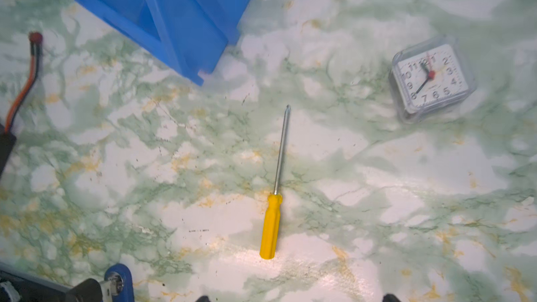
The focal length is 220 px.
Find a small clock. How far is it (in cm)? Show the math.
Location: (432, 80)
Edges: (413, 45), (442, 108)
Size in pixels = sqrt((442 - 413)**2 + (108 - 45)**2) = 69 px
Real size ~ 6.8 cm
Depth = focal length * real size / size in pixels = 220 * 6.8 / 69 = 21.7 cm
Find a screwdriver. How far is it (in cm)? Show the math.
Location: (272, 216)
Edges: (266, 258), (288, 105)
Size in pixels = sqrt((288 - 266)**2 + (258 - 105)**2) = 155 px
Real size ~ 16.6 cm
Depth = focal length * real size / size in pixels = 220 * 16.6 / 155 = 23.6 cm
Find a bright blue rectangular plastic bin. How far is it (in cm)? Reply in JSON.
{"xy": [181, 20], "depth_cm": 19.2}
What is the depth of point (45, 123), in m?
0.323
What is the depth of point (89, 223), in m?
0.313
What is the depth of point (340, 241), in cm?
25.3
